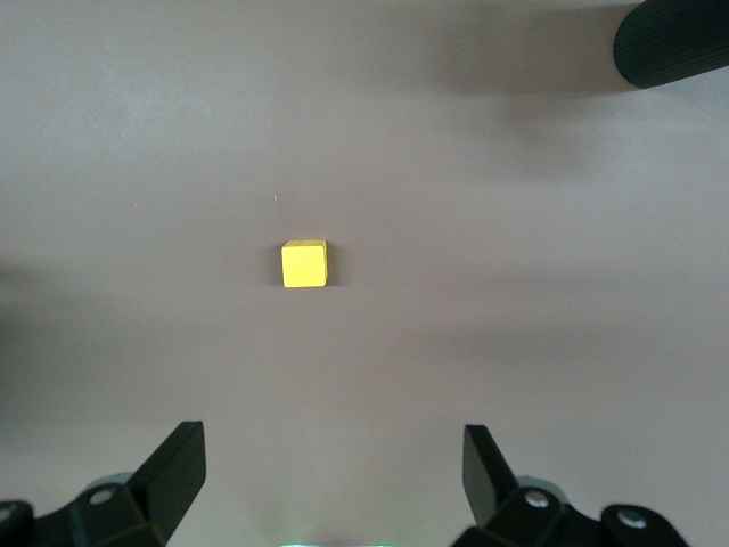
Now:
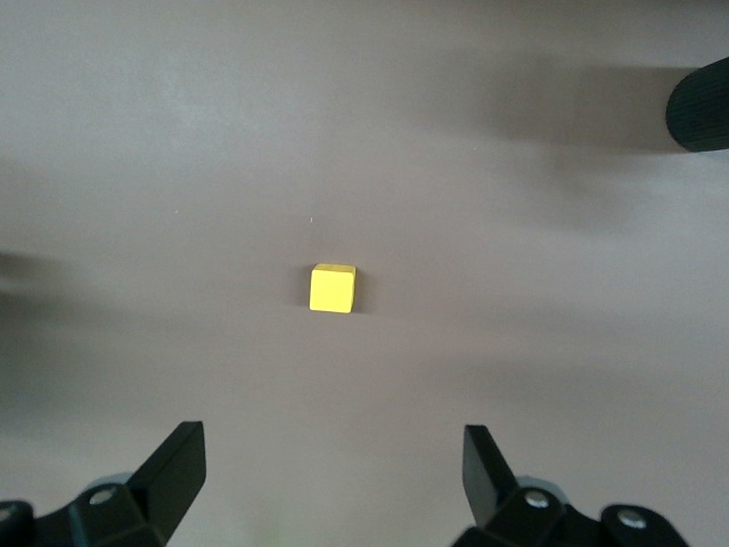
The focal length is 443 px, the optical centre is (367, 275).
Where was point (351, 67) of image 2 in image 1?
[296, 37]
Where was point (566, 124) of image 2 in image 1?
[518, 73]
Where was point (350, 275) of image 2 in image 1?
[320, 248]
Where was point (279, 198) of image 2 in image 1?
[240, 180]
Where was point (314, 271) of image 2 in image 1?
[285, 249]
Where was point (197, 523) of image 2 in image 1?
[202, 513]
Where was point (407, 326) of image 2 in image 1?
[384, 293]
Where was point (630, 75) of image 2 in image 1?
[575, 17]
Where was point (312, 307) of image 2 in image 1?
[287, 284]
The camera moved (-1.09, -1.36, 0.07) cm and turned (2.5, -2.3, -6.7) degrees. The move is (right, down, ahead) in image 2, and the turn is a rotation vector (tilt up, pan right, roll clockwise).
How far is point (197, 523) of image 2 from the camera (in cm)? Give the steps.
Same point in image 1: (202, 513)
Lens distortion: small
Corrected for the turn = (202, 513) rotated by (-2.5, 2.3, 6.7) degrees = (190, 514)
Shift in y = 514 - 523 = -9 px, too small to triangulate
Depth ≈ 65.1 cm
